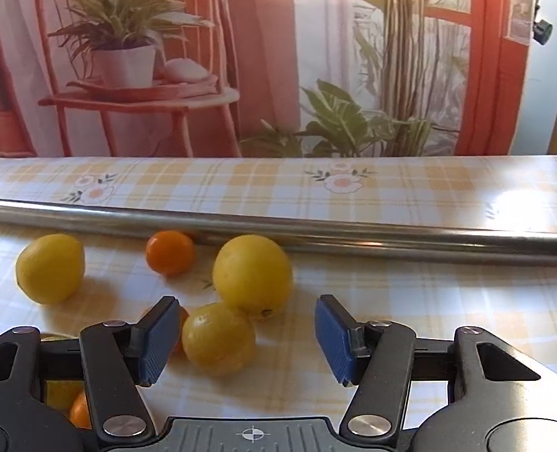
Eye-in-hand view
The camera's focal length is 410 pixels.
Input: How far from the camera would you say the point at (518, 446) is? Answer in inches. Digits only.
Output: 2.0
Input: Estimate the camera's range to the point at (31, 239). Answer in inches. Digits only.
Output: 14.7
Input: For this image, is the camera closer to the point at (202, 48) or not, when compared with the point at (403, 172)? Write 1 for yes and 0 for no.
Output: 0
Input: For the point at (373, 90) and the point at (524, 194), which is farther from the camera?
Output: point at (373, 90)
